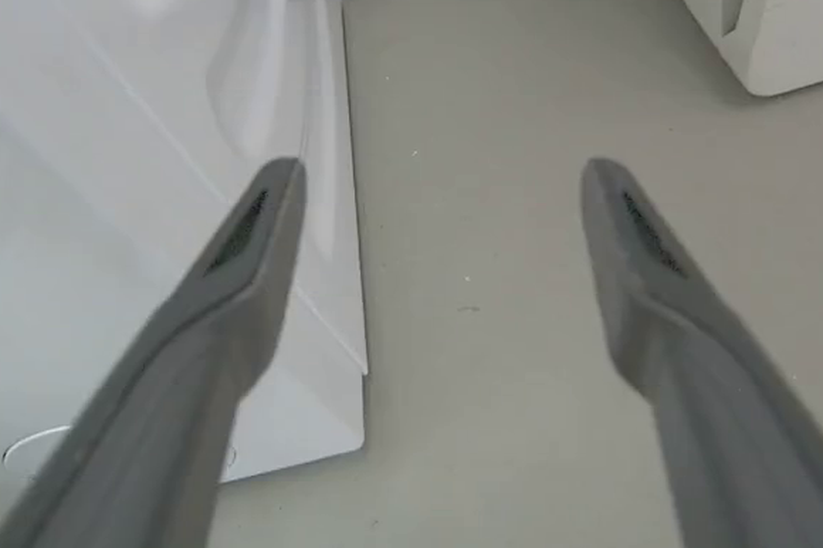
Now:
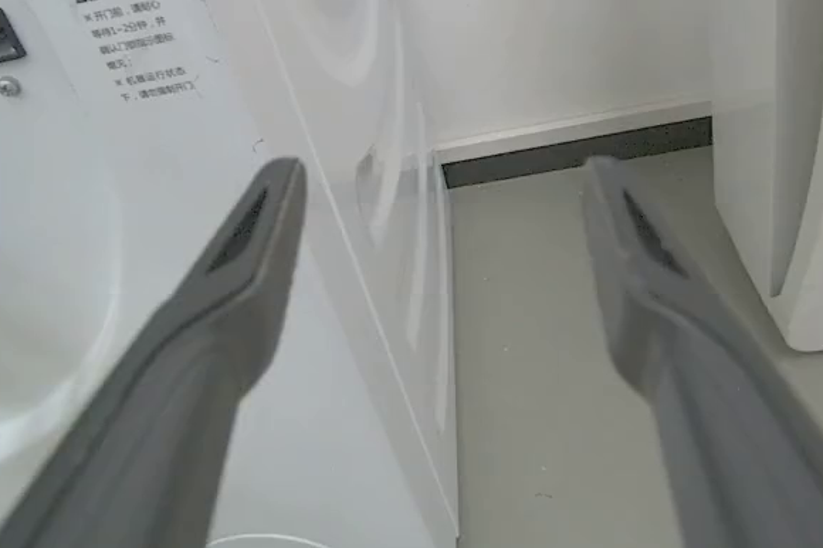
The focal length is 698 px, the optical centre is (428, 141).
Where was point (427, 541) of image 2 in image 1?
[307, 397]
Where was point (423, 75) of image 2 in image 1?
out of view
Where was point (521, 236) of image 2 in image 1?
[425, 26]
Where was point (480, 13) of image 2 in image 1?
out of view
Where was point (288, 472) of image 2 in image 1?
[68, 346]
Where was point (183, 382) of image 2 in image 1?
on the gripper
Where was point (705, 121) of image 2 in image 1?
out of view
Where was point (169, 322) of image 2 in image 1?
on the gripper
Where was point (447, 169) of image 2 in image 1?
out of view
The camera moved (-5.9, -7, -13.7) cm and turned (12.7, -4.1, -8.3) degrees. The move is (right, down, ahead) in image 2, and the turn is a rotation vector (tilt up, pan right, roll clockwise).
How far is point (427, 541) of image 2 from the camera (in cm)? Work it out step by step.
Match in image 1: (307, 397)
Lens distortion: small
With the camera's turn undone = (307, 397) rotated by (-12.7, 4.1, 8.3) degrees = (296, 567)
Parallax in x = 296 - 427 = -131 px
Pixels from centre = 296 - 428 = -132 px
Depth = (focal length * move right - pixels from centre * move ahead) / parallax = (698 * (-5.9) - (-132) * (-13.7)) / (-131) = (-4118.2 - 1808.4) / (-131) = -5926.6 / (-131) = 45.2 cm
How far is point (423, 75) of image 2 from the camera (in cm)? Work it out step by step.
Match in image 1: out of view, so can't triangulate
Depth by eye ~ 84.6 cm
